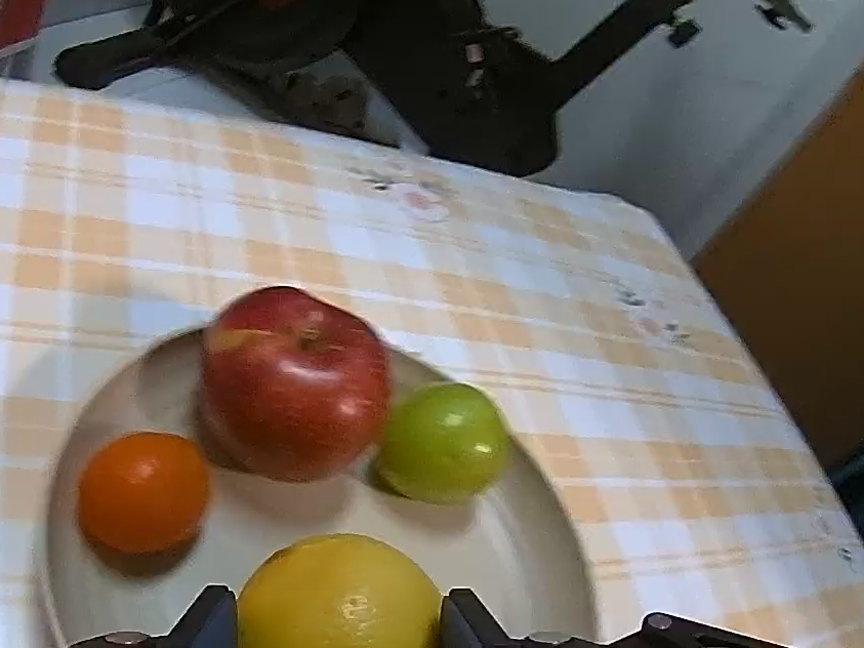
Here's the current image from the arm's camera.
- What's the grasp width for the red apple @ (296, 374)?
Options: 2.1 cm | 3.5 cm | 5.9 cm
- 5.9 cm
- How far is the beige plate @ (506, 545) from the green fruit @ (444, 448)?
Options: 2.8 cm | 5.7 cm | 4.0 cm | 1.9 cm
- 5.7 cm
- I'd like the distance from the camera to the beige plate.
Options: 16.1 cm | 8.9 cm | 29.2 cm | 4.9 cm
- 29.2 cm
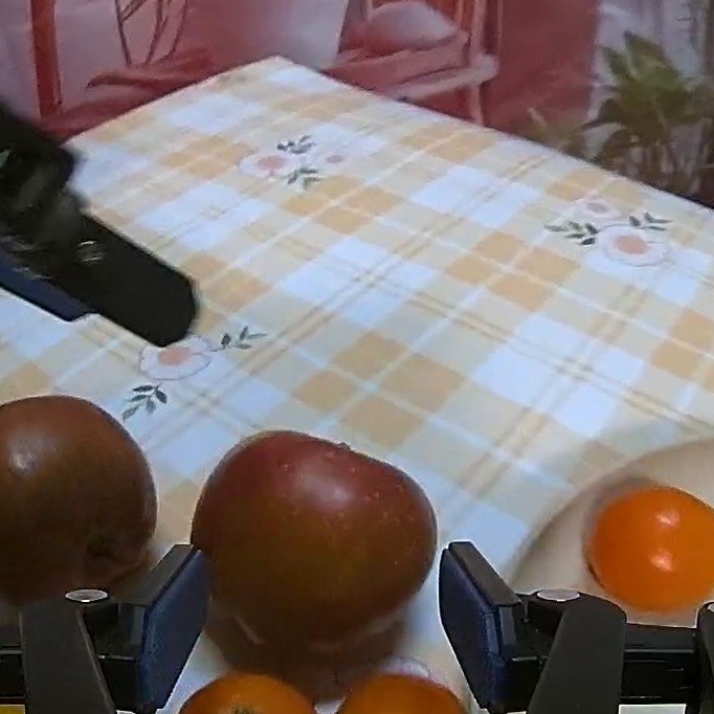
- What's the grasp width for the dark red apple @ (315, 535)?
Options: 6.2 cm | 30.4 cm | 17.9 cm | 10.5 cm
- 6.2 cm
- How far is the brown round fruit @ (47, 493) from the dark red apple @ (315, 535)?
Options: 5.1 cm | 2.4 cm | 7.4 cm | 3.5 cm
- 7.4 cm
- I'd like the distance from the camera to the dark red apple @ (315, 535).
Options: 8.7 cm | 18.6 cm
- 18.6 cm
